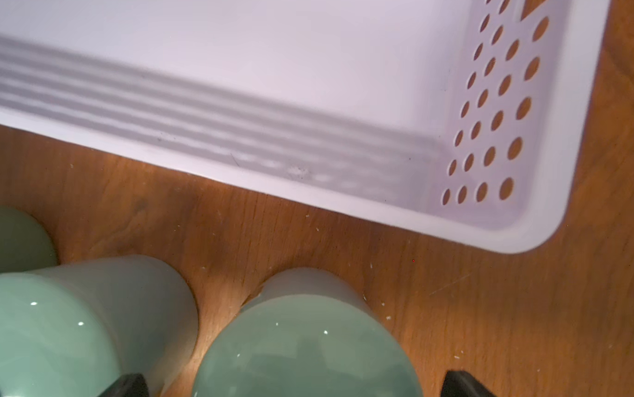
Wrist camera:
Q: At what distance from the camera does the point at (596, 248) appear? I need it in cm. A rough figure will do.
A: 19
Q: Depth of the point at (607, 79) from the viewer? I need it in cm. A rough figure will do.
A: 20
Q: What's the range from the camera to the point at (59, 21)? I need it in cm. A rough figure will do.
A: 19
Q: camera to the point at (432, 378) distance pls
I need it in cm. A rough figure will do.
A: 18
Q: camera to the point at (603, 143) distance pls
I need it in cm. A rough figure will do.
A: 20
